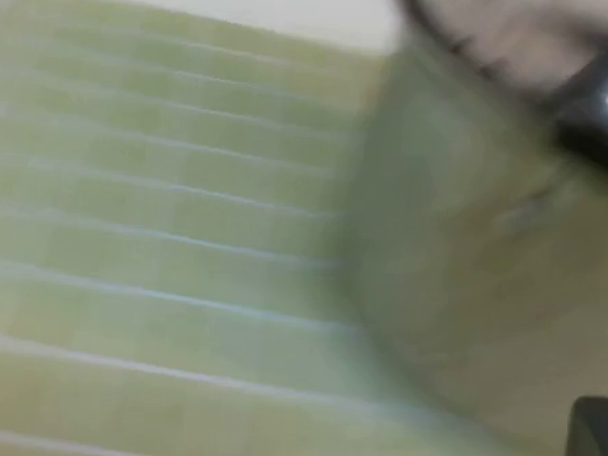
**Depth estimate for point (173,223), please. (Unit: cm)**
41.8

